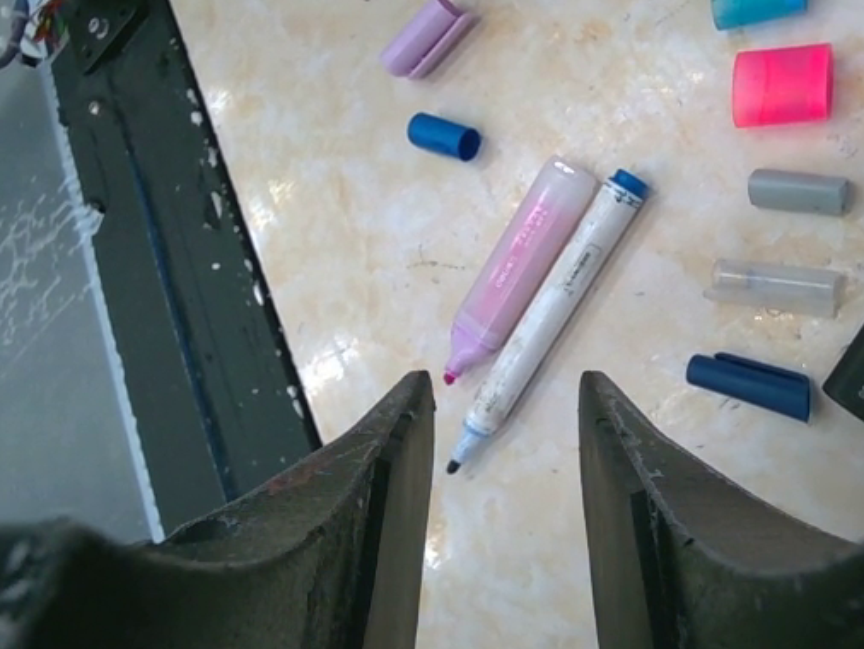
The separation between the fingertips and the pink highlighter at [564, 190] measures 14.8 centimeters.
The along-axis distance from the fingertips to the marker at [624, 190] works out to 12.1 centimeters.
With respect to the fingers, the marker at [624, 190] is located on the right.
